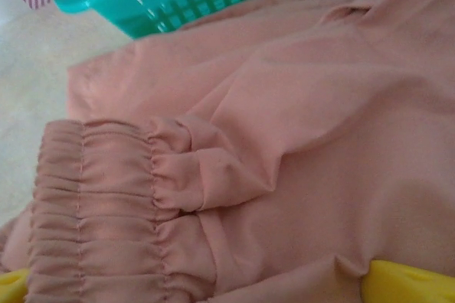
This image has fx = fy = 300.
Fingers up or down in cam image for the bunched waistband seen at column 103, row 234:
up
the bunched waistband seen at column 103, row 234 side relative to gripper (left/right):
left
